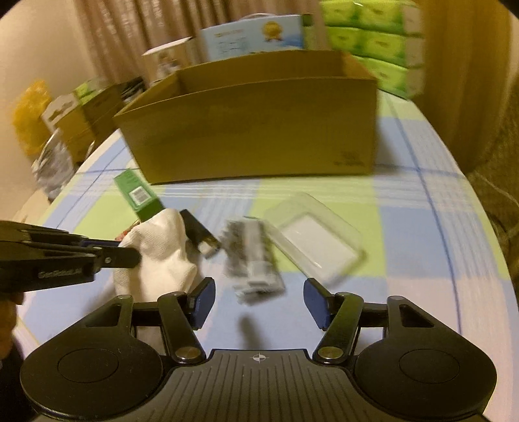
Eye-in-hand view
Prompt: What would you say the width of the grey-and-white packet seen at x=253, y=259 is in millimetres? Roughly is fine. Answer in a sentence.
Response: To fit around the grey-and-white packet seen at x=253, y=259, the fingers should spread 45 mm.

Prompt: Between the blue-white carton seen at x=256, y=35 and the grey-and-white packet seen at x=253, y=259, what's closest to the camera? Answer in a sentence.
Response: The nearer to the camera, of the blue-white carton seen at x=256, y=35 and the grey-and-white packet seen at x=253, y=259, is the grey-and-white packet.

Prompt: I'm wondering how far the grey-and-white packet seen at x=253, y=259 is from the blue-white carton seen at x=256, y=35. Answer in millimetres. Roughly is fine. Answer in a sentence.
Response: Between the blue-white carton seen at x=256, y=35 and the grey-and-white packet seen at x=253, y=259, the distance is 552 mm.

